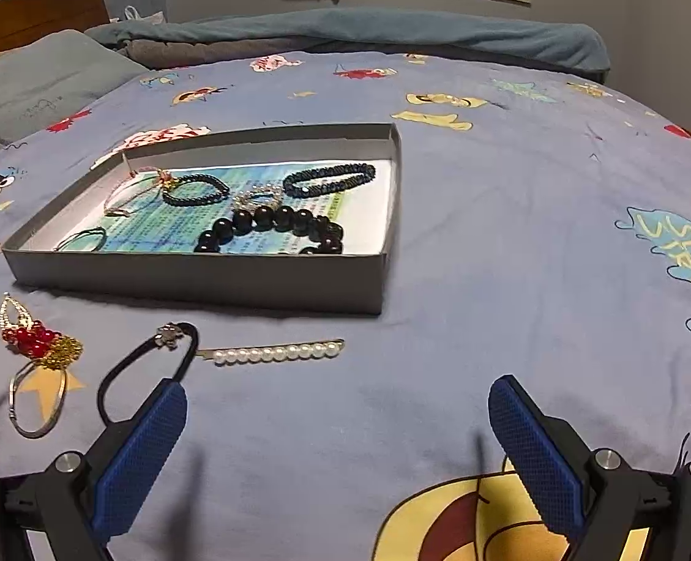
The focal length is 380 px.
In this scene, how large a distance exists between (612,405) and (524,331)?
0.184 ft

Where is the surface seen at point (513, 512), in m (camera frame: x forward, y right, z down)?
(0.106, 0.061, 0.083)

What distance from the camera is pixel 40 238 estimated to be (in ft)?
0.811

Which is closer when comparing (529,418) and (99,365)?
(529,418)

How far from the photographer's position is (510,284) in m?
0.189

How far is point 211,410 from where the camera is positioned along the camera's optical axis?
14.1 cm

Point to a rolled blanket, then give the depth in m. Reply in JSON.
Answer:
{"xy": [369, 37], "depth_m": 0.982}

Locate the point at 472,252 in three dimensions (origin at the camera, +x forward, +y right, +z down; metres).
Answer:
(0.213, 0.074, -0.016)

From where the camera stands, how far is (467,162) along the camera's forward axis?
0.318 m

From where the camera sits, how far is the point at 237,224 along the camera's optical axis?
24.2cm

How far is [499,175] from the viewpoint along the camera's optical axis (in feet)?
0.975

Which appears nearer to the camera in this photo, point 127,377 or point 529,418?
point 529,418

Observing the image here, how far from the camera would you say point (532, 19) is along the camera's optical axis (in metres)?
1.651

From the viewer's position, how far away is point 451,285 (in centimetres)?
19.1

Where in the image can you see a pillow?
(32, 98)

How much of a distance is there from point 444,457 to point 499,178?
244mm

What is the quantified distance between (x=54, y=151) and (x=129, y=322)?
1.717 ft

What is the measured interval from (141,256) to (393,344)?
13.3 cm

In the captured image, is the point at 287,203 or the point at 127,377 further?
the point at 287,203

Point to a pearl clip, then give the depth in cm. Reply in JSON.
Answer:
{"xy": [276, 352], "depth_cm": 16.0}
